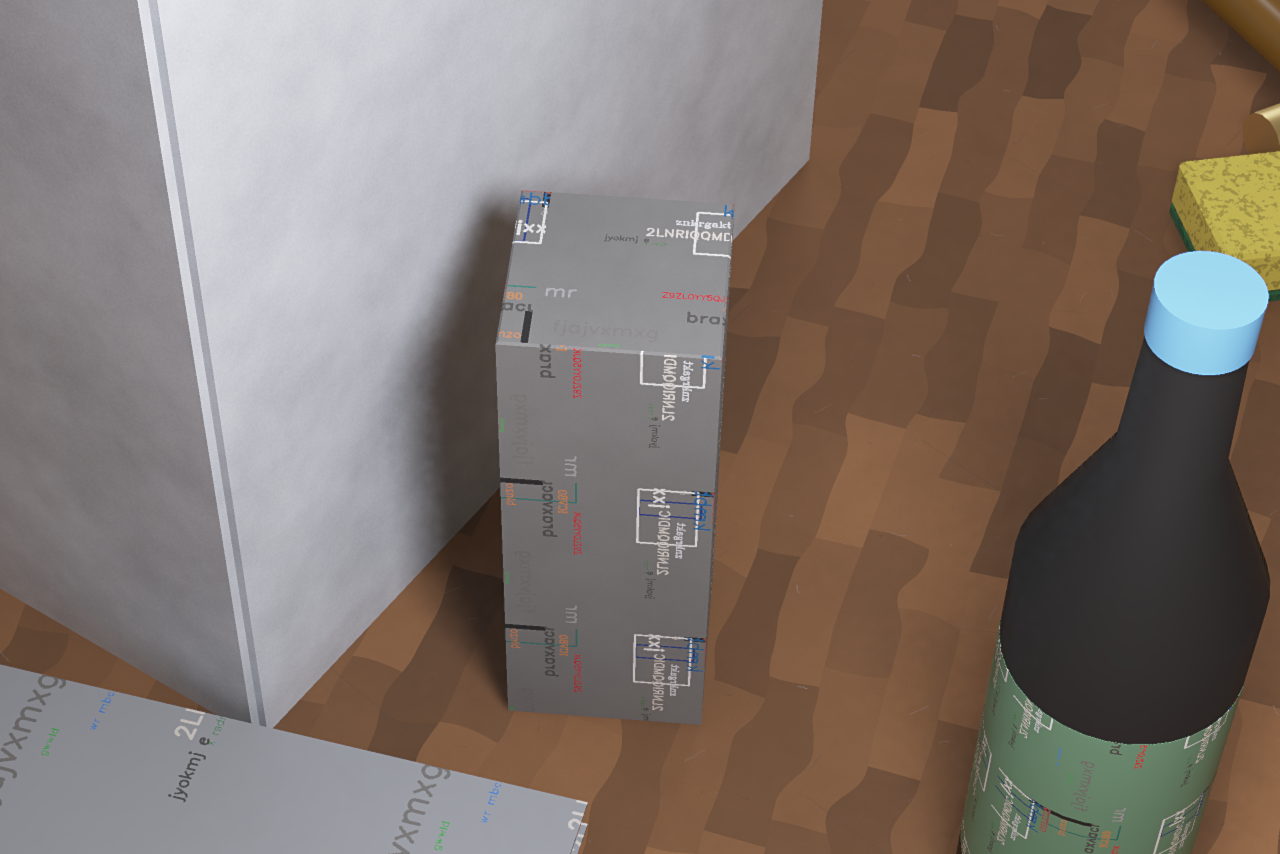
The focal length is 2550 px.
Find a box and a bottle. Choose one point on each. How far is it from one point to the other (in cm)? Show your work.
Box: at (611, 451), depth ≈ 84.0 cm
Bottle: at (1132, 602), depth ≈ 72.5 cm
Gap across the image ≈ 15.5 cm
Depth gap = 84.0 − 72.5 = 11.5 cm
Distance = √(gap across the image² + depth gap²) = √(15.5² + 11.5²) = 19.3 cm
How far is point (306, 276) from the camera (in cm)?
82.6
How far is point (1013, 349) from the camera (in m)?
1.08
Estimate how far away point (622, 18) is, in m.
0.94
